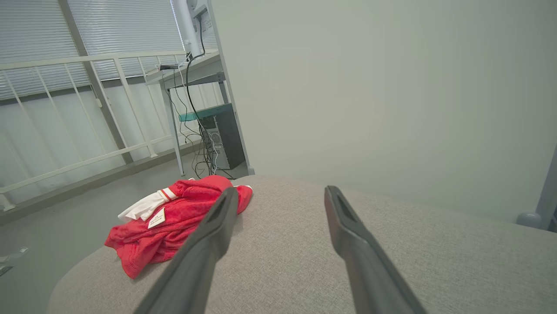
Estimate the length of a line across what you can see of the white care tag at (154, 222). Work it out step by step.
Physical size ≈ 2.8 cm
Edges: (148, 228), (164, 214)
Size in pixels = √((164 − 148)² + (228 − 214)²) = 21 px
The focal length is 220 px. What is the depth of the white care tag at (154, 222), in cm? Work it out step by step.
Depth = focal length × physical size ÷ size in pixels = 220 × 2.8 ÷ 21 = 29.3 cm
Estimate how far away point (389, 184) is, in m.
0.617
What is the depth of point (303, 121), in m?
0.735
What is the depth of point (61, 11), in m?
1.372
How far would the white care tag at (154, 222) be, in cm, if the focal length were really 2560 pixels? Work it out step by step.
Depth = focal length × physical size ÷ size in pixels = 2560 × 2.8 ÷ 21 = 341.3 cm
